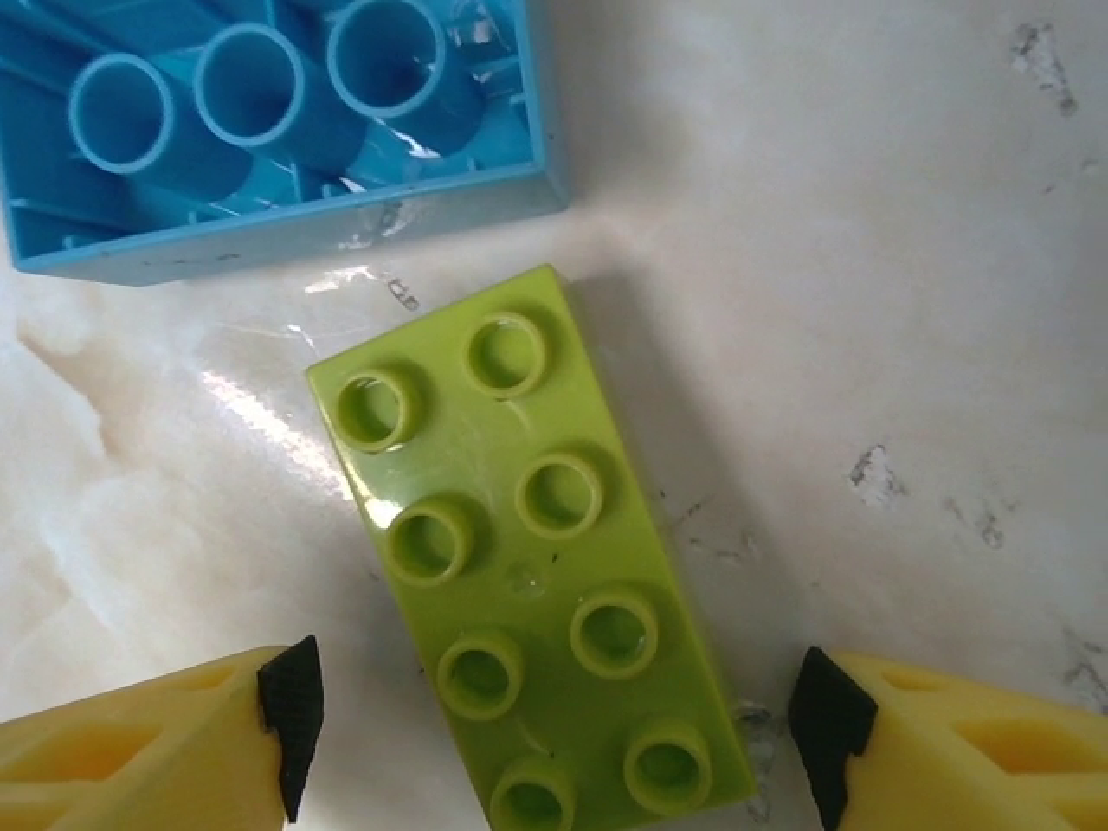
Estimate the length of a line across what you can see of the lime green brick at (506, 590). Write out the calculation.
Physical size ≈ 3.2 cm
Edges: (410, 631), (656, 527)
Size in the image = √((656 − 410)² + (631 − 527)²) = 267 px
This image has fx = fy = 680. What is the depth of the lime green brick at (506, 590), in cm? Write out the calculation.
Distance = focal length × physical size / size in the image = 680 × 3.2 / 267 = 8.1 cm
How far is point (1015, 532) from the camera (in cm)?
8.6
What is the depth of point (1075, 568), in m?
0.085
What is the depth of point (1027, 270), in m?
0.083
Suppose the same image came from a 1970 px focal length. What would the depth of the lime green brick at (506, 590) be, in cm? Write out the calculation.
Distance = focal length × physical size / size in the image = 1970 × 3.2 / 267 = 23.6 cm
